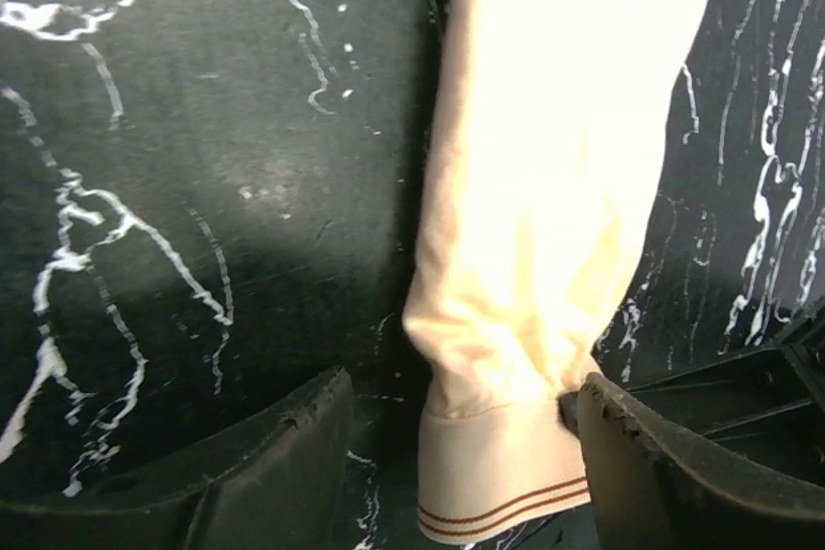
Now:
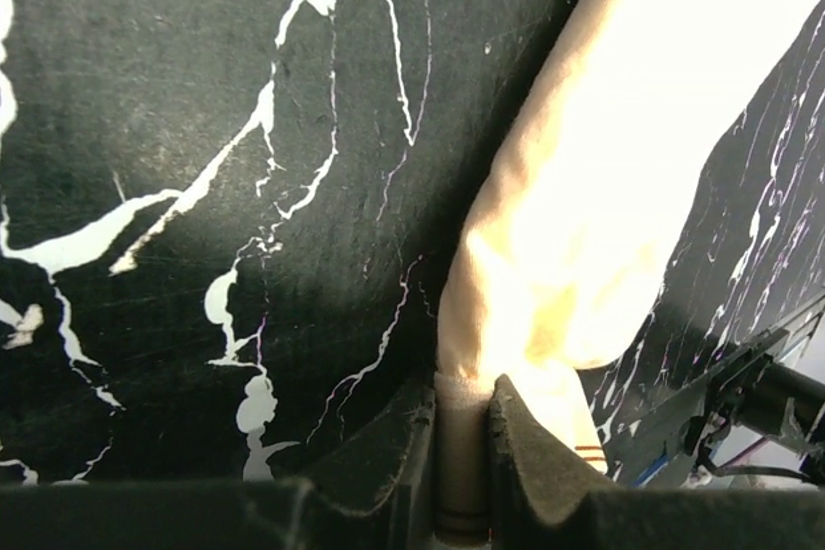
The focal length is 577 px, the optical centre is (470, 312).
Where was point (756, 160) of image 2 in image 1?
[735, 151]
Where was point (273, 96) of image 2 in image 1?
[54, 348]
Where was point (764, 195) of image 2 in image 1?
[764, 177]
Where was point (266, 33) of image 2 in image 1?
[24, 308]
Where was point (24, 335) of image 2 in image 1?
out of view
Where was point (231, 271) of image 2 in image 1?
[73, 483]
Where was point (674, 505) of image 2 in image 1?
on the gripper
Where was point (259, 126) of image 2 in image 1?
[51, 374]
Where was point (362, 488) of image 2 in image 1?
on the gripper
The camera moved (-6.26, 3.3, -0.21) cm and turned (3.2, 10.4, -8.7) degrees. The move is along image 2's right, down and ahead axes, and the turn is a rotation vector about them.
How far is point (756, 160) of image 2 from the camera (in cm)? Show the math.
Same point in image 1: (735, 151)
Lens distortion: small
With the camera's turn undone = (735, 151) rotated by (-3.2, -10.4, 8.7) degrees = (632, 225)
Shift in x = 632 - 756 = -124 px
Pixels from centre = 632 - 470 = 162 px
Depth = (focal length * move right - pixels from centre * move ahead) / shift = (577 * (-6.26) - 162 * (-0.21)) / (-124) = (-3612.02 - (-34.02)) / (-124) = -3578 / (-124) = 28.9 cm
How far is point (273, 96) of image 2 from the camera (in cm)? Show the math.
Same point in image 1: (54, 348)
Lens distortion: small
With the camera's turn undone = (54, 348) rotated by (-3.2, -10.4, 8.7) degrees = (-136, 306)
Shift in x = -136 - 273 = -409 px
Pixels from centre = -136 - 470 = -606 px
Depth = (focal length * move right - pixels from centre * move ahead) / shift = (577 * (-6.26) - (-606) * (-0.21)) / (-409) = (-3612.02 - 127.26) / (-409) = -3739.28 / (-409) = 9.1 cm
